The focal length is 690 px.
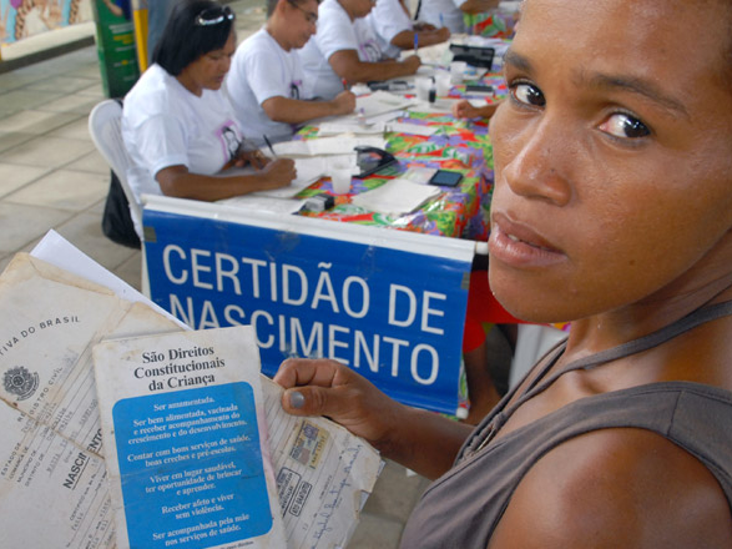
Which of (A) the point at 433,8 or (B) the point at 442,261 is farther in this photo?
(A) the point at 433,8

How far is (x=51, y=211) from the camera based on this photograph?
181 inches

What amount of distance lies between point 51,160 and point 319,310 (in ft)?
13.4

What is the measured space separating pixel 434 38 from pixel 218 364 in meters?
4.99

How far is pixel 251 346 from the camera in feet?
3.28

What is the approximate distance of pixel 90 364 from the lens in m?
0.93

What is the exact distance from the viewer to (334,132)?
342 cm

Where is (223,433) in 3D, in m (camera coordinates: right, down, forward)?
(-0.20, 0.23, 0.98)

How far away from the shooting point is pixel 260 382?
3.36ft

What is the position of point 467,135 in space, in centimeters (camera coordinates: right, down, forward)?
(50, -69, 342)

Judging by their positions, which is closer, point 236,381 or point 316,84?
point 236,381

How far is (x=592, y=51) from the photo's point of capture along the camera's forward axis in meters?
0.59

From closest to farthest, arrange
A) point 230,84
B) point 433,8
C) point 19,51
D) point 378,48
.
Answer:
point 230,84 → point 378,48 → point 433,8 → point 19,51

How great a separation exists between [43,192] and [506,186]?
490cm

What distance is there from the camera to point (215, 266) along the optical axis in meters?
2.41

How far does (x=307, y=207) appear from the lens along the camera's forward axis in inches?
104

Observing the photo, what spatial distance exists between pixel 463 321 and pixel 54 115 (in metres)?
5.70

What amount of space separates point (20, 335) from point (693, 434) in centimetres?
81

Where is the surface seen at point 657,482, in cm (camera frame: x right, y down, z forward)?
(24, 17, 57)

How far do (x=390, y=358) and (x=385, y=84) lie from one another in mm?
2470

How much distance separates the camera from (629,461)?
0.58 metres

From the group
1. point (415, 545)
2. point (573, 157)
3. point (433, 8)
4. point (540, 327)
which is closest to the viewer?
point (573, 157)

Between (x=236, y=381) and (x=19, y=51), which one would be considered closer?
(x=236, y=381)
